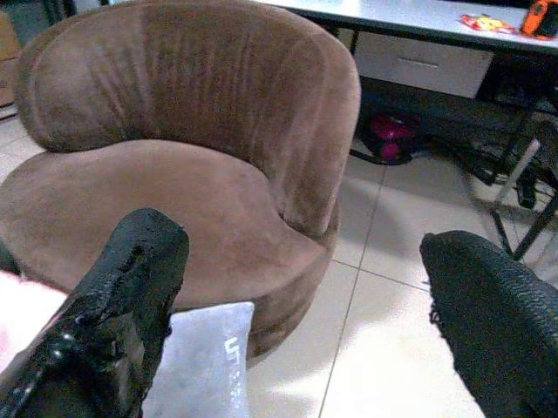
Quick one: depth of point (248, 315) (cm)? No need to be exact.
57 cm

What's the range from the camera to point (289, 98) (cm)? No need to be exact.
77 cm

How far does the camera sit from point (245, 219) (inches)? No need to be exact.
29 in

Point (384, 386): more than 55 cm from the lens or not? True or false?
true

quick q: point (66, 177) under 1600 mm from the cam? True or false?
true

